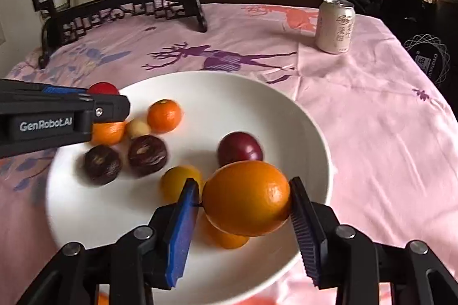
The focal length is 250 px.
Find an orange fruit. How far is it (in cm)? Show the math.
Location: (245, 196)
Edges: (201, 198), (289, 198)
Size in the image = 289 - 201 = 88 px
True size ≈ 3.9 cm
Distance = focal length * true size / size in the image = 250 * 3.9 / 88 = 11.1 cm
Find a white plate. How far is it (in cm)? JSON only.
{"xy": [218, 103], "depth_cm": 28.7}
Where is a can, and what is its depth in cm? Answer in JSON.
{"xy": [336, 15], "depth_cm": 37.0}
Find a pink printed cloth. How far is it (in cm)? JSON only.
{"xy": [408, 179], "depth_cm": 21.2}
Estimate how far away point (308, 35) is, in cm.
46.6
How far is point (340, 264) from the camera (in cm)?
6.8
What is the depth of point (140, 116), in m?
0.28
